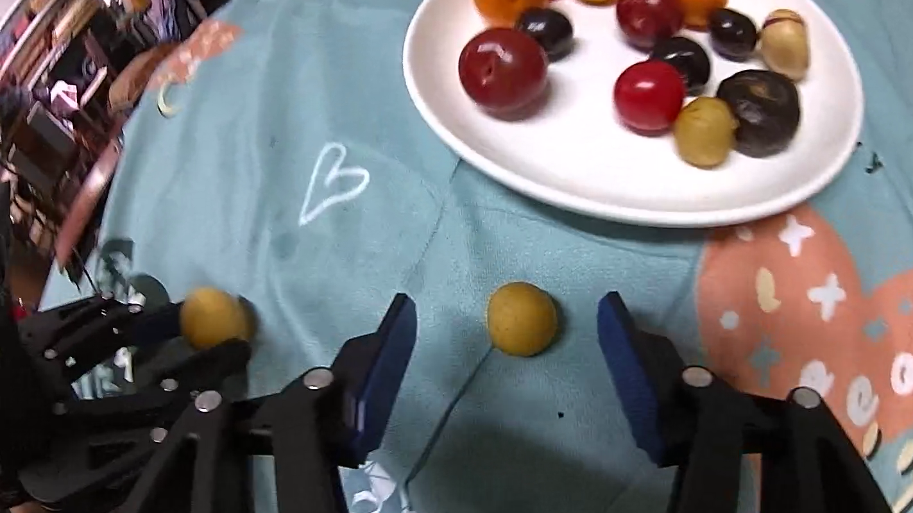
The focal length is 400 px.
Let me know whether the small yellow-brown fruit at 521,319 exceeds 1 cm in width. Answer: Yes
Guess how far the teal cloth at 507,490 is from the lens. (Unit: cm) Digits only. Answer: 11.5
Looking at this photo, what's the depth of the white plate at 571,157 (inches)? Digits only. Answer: 6.9
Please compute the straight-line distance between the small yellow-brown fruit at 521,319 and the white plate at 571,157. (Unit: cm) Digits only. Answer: 7.8
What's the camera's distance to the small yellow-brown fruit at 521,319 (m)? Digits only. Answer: 0.130
